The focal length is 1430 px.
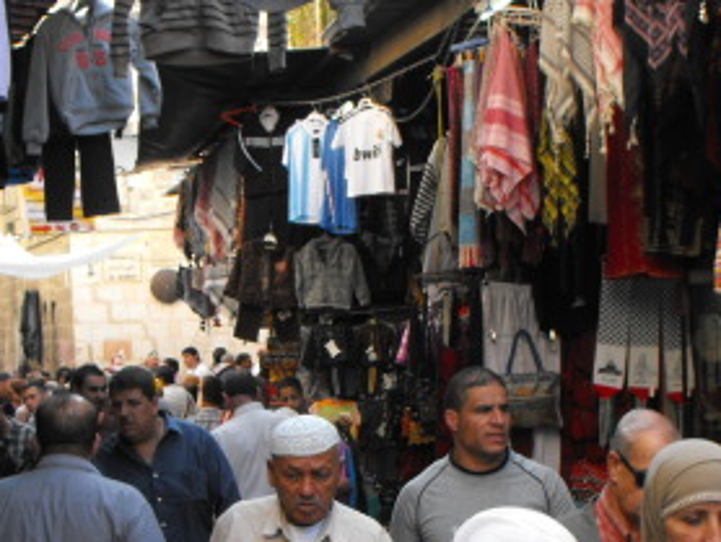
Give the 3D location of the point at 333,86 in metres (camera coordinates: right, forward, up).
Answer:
(-0.24, 13.11, 1.64)

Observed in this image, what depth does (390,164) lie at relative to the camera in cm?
1049

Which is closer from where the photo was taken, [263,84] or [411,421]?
[411,421]

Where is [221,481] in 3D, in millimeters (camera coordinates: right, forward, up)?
(-678, 6980, -1027)

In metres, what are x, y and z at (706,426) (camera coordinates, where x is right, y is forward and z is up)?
(1.86, 7.58, -0.83)

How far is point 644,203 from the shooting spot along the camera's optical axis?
6926 millimetres

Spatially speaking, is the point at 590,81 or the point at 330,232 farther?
the point at 330,232

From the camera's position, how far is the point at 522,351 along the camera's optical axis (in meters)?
8.74

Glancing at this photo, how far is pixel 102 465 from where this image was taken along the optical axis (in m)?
6.82

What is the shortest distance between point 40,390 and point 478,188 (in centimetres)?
912

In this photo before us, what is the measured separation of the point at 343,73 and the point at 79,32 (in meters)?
6.20

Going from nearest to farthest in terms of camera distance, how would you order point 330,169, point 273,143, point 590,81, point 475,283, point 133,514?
point 133,514
point 590,81
point 475,283
point 330,169
point 273,143

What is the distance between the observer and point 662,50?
226 inches

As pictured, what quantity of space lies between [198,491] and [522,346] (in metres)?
2.62

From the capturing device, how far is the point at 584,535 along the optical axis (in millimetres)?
4674

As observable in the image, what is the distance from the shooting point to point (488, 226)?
838 cm

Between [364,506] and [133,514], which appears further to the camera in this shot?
[364,506]

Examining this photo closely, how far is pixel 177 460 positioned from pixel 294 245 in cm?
630

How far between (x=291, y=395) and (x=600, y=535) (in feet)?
25.0

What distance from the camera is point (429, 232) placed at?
9.28m

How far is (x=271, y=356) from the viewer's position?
14815 millimetres

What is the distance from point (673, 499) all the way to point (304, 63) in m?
9.56

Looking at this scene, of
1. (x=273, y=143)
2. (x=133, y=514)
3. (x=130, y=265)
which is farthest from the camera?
(x=130, y=265)
